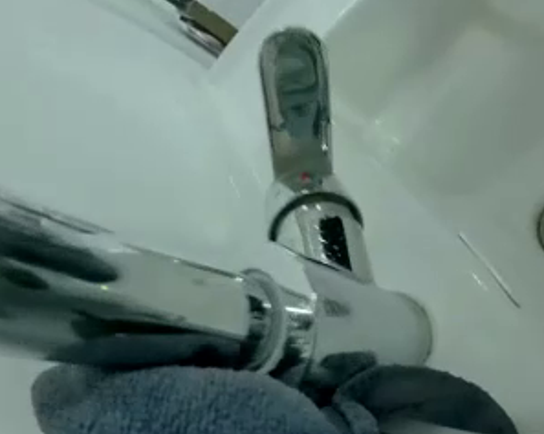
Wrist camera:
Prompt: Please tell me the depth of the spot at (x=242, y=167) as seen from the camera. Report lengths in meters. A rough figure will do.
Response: 0.28

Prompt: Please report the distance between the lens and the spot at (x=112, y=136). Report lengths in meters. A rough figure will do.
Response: 0.21

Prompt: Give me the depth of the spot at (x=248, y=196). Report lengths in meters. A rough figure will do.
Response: 0.25

